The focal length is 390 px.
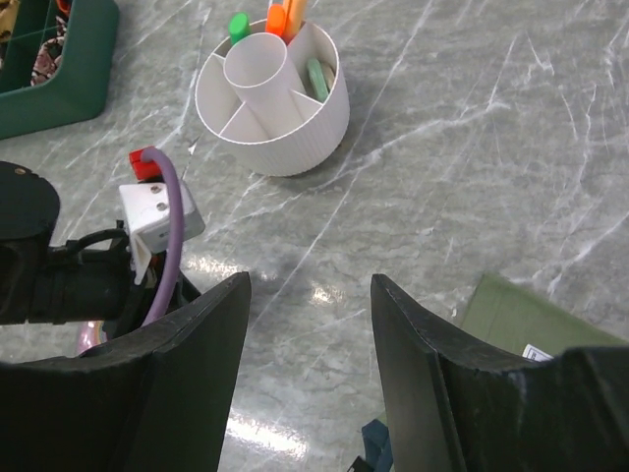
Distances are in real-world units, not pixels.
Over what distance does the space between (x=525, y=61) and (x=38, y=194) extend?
467 mm

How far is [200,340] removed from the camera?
93mm

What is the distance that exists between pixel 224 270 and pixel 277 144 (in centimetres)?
15.8

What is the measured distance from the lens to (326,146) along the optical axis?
39.7cm

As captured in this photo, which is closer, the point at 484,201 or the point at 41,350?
the point at 484,201

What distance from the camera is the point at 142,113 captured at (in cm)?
53.3

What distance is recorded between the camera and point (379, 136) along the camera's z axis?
0.434 meters

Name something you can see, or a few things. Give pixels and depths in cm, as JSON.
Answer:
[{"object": "green-capped marker", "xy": [239, 25], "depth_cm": 36.0}, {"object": "table", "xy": [310, 280], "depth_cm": 40.2}, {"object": "orange marker", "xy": [276, 19], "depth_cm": 36.0}]

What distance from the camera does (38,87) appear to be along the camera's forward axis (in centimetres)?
47.1

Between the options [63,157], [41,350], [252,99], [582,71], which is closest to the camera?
[252,99]

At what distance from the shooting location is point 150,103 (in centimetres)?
53.4

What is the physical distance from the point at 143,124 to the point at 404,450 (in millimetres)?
547

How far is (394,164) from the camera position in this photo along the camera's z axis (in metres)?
0.419

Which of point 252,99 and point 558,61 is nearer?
point 252,99

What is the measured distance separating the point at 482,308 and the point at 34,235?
13.37 inches

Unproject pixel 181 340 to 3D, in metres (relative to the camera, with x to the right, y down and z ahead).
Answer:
(-0.030, 0.023, 0.083)

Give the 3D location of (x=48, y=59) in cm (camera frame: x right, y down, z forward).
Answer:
(-37.3, -23.8, 52.2)

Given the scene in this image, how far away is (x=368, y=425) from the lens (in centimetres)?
33.9
